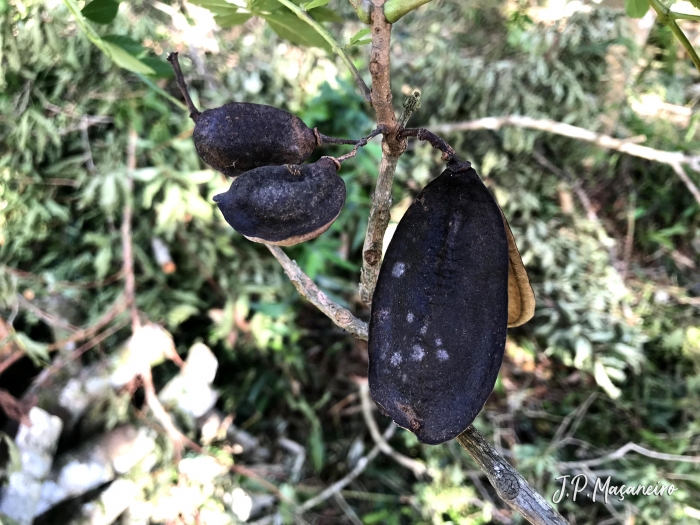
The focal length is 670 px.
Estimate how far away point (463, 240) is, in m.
0.157
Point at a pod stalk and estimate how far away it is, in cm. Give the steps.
Location: (183, 85)
Edge pixels: (171, 52), (196, 121)
Size in the image = sqrt((196 - 171)^2 + (121 - 52)^2) = 73 px
Real size ≈ 1.9 cm
Distance from the camera = focal length * real size / size in the image = 670 * 1.9 / 73 = 17.4 cm
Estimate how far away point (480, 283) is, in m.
0.154
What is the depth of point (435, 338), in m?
0.153
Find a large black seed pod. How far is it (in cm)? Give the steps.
Location: (441, 309)
Edge pixels: (421, 441), (461, 163)
Size in the image = sqrt((461 - 421)^2 + (441 - 163)^2) = 281 px
Real size ≈ 6.5 cm
Distance from the camera = focal length * real size / size in the image = 670 * 6.5 / 281 = 15.5 cm
